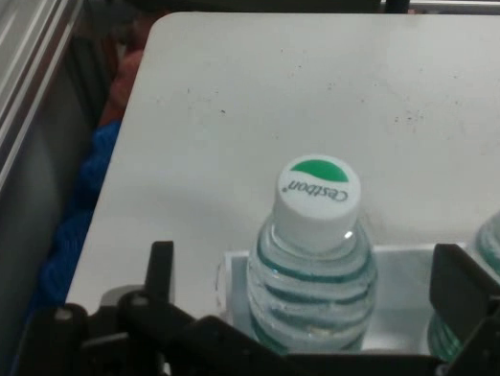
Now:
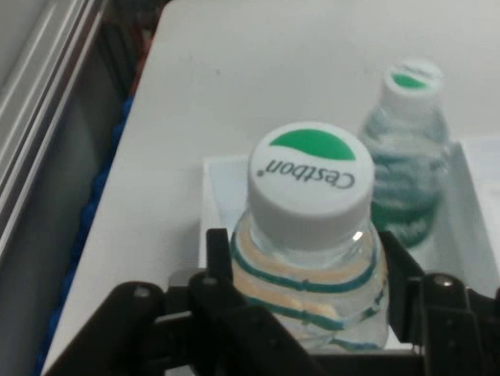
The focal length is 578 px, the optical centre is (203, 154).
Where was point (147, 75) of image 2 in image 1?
[134, 109]
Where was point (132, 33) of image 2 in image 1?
[106, 48]
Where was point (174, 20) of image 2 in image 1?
[167, 41]
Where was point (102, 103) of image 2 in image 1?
[68, 127]
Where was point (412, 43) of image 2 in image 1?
[463, 84]
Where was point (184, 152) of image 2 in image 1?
[183, 216]
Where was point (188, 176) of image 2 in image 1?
[190, 250]
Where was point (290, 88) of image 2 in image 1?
[317, 135]
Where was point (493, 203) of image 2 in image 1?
out of view
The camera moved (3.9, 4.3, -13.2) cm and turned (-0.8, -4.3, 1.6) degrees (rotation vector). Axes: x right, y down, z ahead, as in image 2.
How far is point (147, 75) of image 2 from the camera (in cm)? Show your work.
In image 1: (134, 109)
Lens distortion: small
Corrected for the turn = (134, 109) rotated by (0.8, 4.3, -1.6) degrees = (176, 103)
Disparity in x = 176 - 147 = 29 px
Pixels from centre = 176 - 203 = -27 px
Depth = (focal length * move right - pixels from centre * move ahead) / disparity = (578 * 3.9 - (-27) * (-13.2)) / 29 = (2254.2 - 356.4) / 29 = 1897.8 / 29 = 65.4 cm
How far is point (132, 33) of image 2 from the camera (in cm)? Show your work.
In image 1: (106, 48)
Lens distortion: small
Corrected for the turn = (106, 48) rotated by (0.8, 4.3, -1.6) degrees = (147, 43)
Disparity in x = 147 - 132 = 15 px
Pixels from centre = 147 - 203 = -56 px
Depth = (focal length * move right - pixels from centre * move ahead) / disparity = (578 * 3.9 - (-56) * (-13.2)) / 15 = (2254.2 - 739.2) / 15 = 1515 / 15 = 101.0 cm
